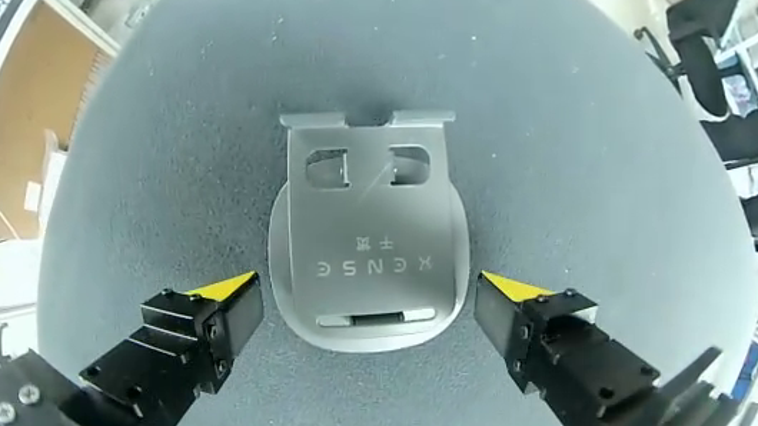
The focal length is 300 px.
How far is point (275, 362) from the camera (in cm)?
11.4
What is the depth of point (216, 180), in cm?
12.4
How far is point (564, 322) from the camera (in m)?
0.061
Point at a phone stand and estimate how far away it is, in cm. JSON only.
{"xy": [369, 236], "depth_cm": 10.4}
